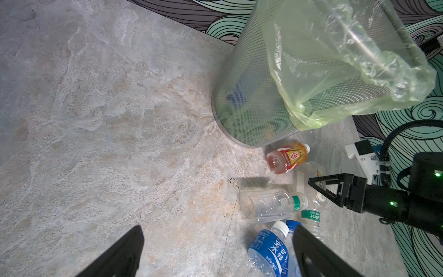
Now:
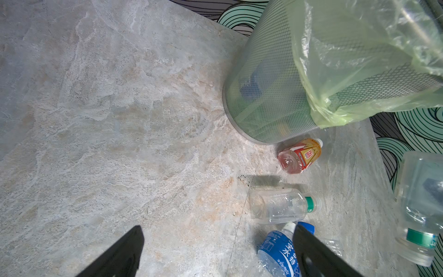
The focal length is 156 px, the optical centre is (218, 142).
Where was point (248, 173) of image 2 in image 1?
[238, 175]
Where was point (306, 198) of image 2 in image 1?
[293, 197]
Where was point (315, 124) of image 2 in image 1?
[295, 127]
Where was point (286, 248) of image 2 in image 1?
[274, 245]
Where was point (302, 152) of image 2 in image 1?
[288, 153]
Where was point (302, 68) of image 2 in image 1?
[277, 79]
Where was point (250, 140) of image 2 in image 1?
[239, 144]
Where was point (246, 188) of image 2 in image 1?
[236, 189]
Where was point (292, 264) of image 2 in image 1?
[280, 260]
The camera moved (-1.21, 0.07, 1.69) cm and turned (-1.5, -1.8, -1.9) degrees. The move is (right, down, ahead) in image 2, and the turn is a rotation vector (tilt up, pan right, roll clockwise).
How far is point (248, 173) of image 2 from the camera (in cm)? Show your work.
In image 1: (238, 175)
Lens distortion: small
Corrected for the turn = (238, 175) rotated by (1.5, 1.8, 1.9) degrees = (242, 172)
Shift in x = 242 − 248 = -6 px, too small to triangulate
Depth by eye ≈ 35.5 cm
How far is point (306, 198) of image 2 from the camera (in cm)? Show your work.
In image 1: (293, 197)
Lens distortion: small
Corrected for the turn = (293, 197) rotated by (1.5, 1.8, 1.9) degrees = (297, 196)
Shift in x = 297 − 306 = -9 px, too small to triangulate
Depth by eye ≈ 33.9 cm
